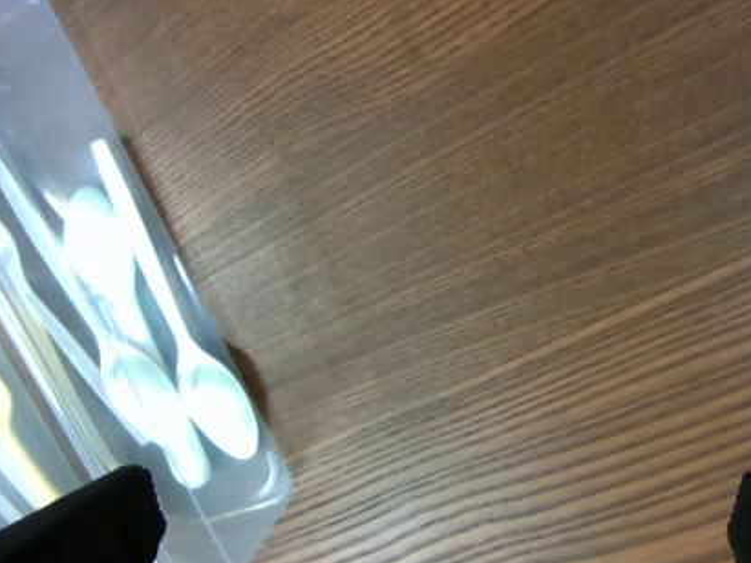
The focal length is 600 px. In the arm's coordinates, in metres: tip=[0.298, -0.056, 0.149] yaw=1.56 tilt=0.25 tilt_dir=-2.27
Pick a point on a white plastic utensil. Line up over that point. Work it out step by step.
White plastic utensil: pixel (216, 401)
Where the gripper would land: (520, 262)
Gap right in the picture ~ -0.148 m
Gap up in the picture ~ -0.079 m
Picture right, in the arm's axes = (cos(yaw), sin(yaw)) = (cos(1.56), sin(1.56)) = (0.011, 1.000)
Picture up, in the arm's axes = (-sin(yaw), cos(yaw)) = (-1.000, 0.011)
Move = gap right * picture right + gap up * picture up = -0.148 * (0.011, 1.000) + (-0.079) * (-1.000, 0.011) = (0.077, -0.149) m
Goal = tip + move = (0.298, -0.056) + (0.077, -0.149) = (0.375, -0.205) m
Length of the move = sqrt(0.077**2 + (-0.149)**2) = 0.168 m
Lined up before the move (within 0.02 m)? 0.168 >= 0.02, so no
